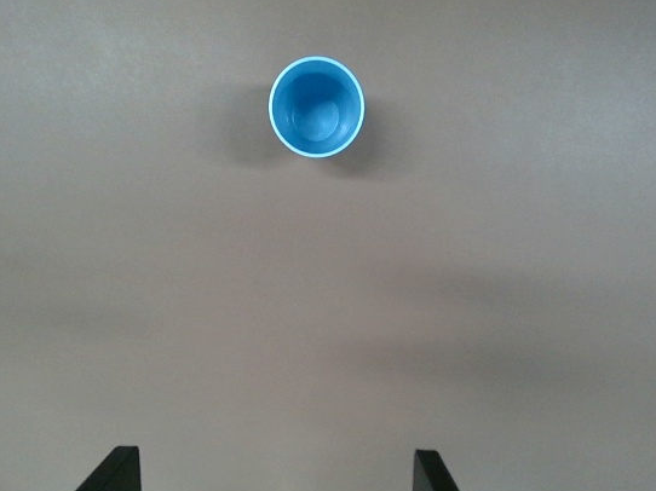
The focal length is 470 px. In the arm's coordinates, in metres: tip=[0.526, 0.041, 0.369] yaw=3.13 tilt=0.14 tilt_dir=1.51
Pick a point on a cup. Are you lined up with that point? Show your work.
Cup: pixel (316, 107)
Spot straight below the gripper: (300, 257)
Error right in the picture: about 0.020 m
Error up in the picture: about 0.157 m
Picture right, in the arm's axes = (cos(yaw), sin(yaw)) = (cos(3.13), sin(3.13)) = (-1.000, 0.012)
Picture up, in the arm's axes = (-sin(yaw), cos(yaw)) = (-0.012, -1.000)
Move = error right * picture right + error up * picture up = 0.020 * (-1.000, 0.012) + 0.157 * (-0.012, -1.000) = (-0.022, -0.157) m
Goal = tip + move = (0.526, 0.041) + (-0.022, -0.157) = (0.504, -0.116) m
Length of the move = sqrt((-0.022)^2 + (-0.157)^2) = 0.159 m
Lined up (within 0.02 m)? 0.159 >= 0.02, so no
